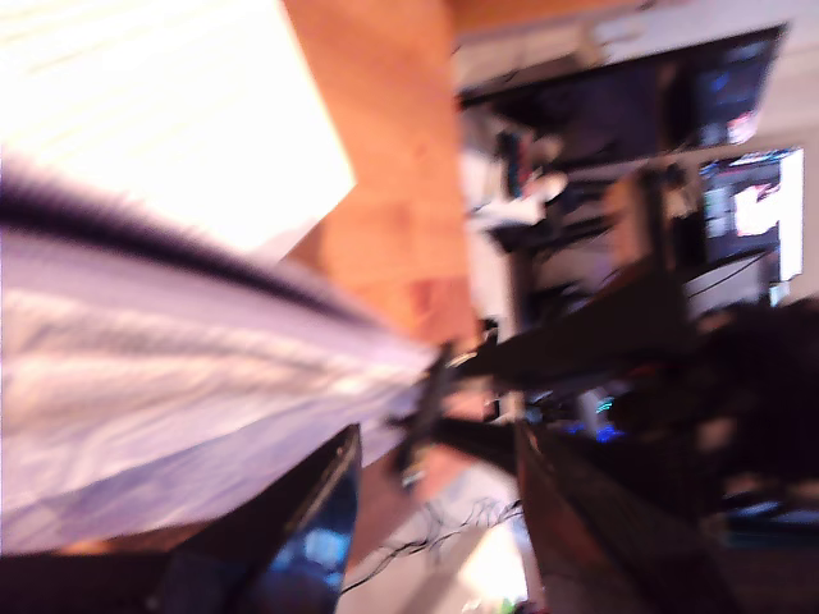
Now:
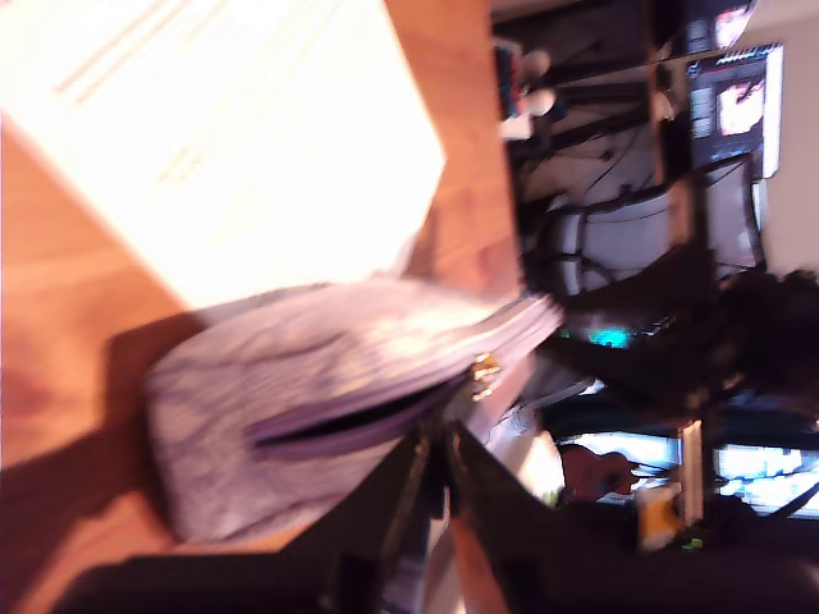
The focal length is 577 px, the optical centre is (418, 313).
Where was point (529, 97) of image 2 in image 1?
[537, 182]
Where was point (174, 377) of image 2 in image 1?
out of view
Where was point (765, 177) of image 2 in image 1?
[784, 279]
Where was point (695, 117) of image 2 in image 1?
[709, 216]
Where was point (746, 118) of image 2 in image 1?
[762, 220]
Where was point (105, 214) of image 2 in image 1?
out of view
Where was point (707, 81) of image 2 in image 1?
[721, 182]
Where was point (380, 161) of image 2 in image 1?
[247, 120]
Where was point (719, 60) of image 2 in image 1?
[733, 163]
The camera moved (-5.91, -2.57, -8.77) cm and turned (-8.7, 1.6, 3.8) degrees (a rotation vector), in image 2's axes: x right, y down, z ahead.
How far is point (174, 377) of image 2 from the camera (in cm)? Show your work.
Same point in image 1: out of view, so can't triangulate
Depth by eye ≈ 15.3 cm
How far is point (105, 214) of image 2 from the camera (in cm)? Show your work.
Same point in image 1: out of view, so can't triangulate
Depth by eye ≈ 15.6 cm
